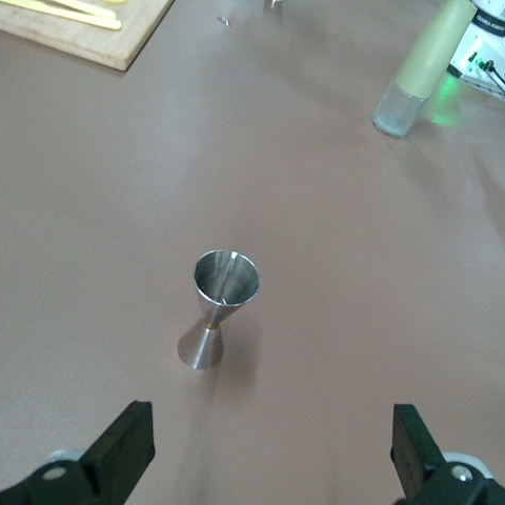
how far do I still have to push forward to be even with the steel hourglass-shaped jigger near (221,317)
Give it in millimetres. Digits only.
134
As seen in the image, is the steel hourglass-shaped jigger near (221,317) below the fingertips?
no
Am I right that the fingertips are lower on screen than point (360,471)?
no
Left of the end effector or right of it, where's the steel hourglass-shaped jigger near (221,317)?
left
